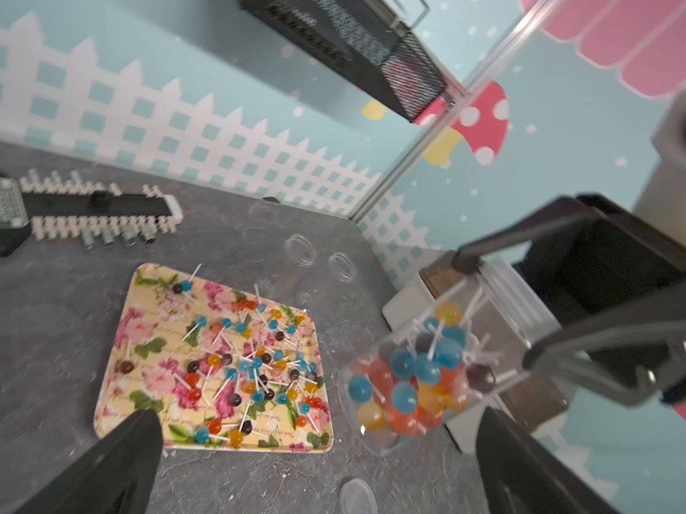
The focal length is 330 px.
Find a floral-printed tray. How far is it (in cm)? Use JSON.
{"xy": [151, 355], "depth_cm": 38.9}
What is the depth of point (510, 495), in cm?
8.0
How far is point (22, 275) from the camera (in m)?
0.362
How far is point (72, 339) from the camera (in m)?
0.353
